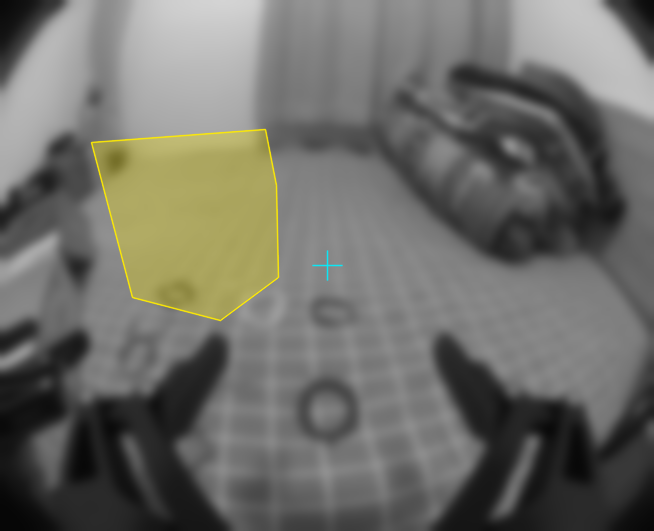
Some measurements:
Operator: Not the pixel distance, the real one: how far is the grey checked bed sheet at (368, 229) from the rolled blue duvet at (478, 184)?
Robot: Straight line: 11 inches.
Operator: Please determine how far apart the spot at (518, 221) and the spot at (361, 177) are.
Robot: Straight line: 24 inches.
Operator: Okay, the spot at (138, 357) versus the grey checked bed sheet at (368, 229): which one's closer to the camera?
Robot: The spot at (138, 357) is nearer the lens.
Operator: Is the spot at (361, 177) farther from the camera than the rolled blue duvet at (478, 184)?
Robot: yes
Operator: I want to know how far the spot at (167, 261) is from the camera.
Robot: That's 17 inches.
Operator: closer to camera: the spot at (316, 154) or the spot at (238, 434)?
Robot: The spot at (238, 434) is closer.
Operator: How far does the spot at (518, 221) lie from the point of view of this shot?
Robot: It's about 16 inches away.
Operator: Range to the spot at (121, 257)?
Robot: It's about 17 inches away.
